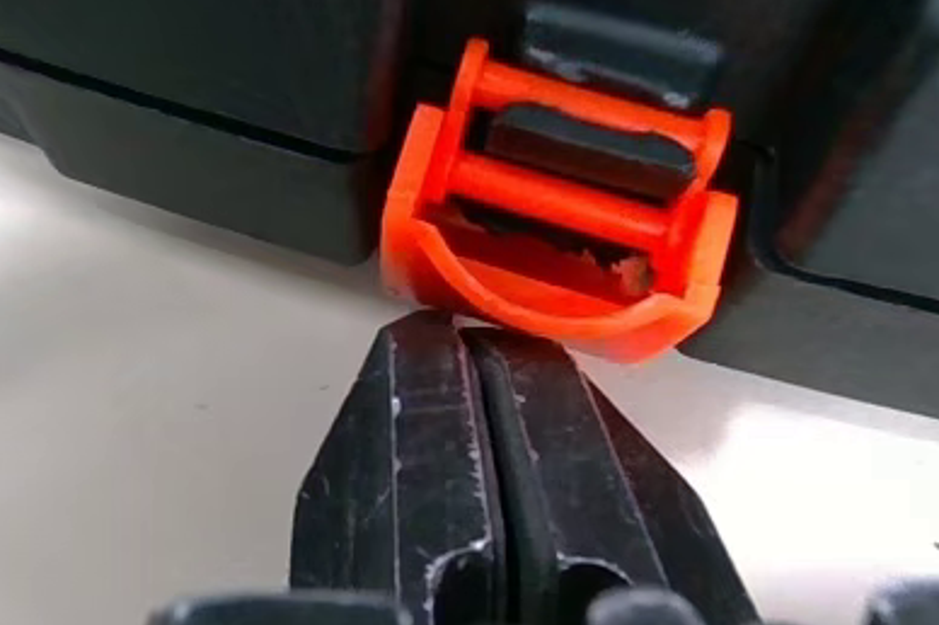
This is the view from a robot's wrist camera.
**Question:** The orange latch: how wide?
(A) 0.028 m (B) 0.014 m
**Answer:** A

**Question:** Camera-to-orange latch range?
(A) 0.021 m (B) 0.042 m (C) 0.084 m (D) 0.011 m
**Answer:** C

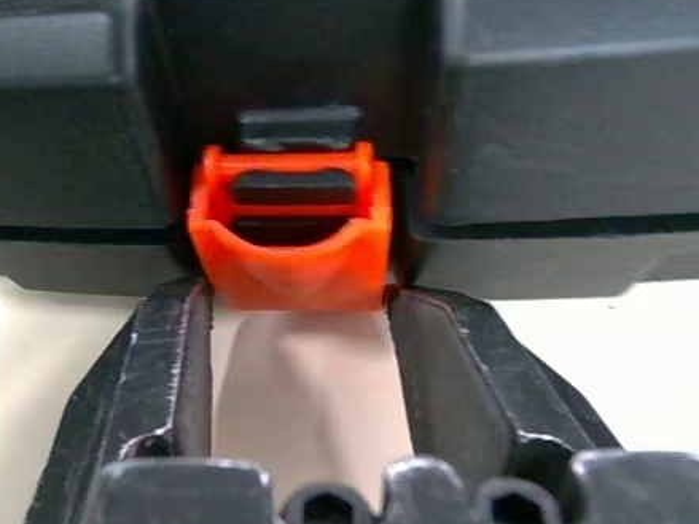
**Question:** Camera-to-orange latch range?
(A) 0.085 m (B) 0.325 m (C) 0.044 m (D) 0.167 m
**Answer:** A

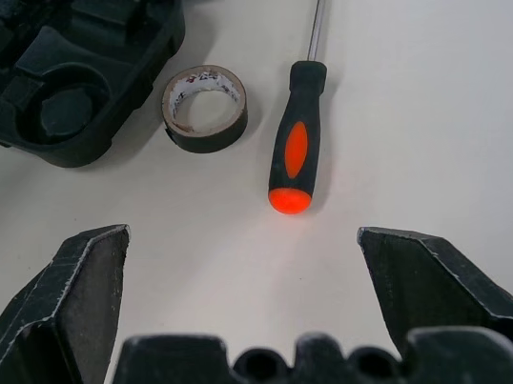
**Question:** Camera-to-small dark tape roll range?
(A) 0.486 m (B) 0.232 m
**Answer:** B

